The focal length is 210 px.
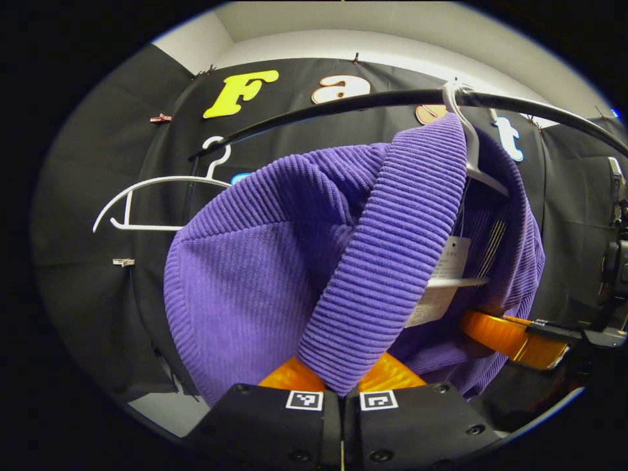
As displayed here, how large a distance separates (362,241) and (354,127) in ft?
2.288

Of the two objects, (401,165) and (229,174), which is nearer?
(401,165)

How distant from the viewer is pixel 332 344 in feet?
0.247

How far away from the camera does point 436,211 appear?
75 millimetres

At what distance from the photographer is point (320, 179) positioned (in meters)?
0.092

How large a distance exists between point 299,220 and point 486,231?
0.453 ft

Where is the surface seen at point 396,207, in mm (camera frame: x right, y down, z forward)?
(33, -13, 80)

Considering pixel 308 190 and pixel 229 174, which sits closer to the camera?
pixel 308 190

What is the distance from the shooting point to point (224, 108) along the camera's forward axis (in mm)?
672

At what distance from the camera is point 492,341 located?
0.090m

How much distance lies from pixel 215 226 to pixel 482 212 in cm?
17.7

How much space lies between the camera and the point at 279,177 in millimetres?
96

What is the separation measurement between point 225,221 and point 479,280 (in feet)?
0.584

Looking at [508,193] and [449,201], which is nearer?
[449,201]

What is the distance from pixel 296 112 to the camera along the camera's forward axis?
0.200m

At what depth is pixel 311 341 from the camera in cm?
8.2

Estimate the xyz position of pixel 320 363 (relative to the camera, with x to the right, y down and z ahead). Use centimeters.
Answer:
(0.1, 6.3, 7.6)
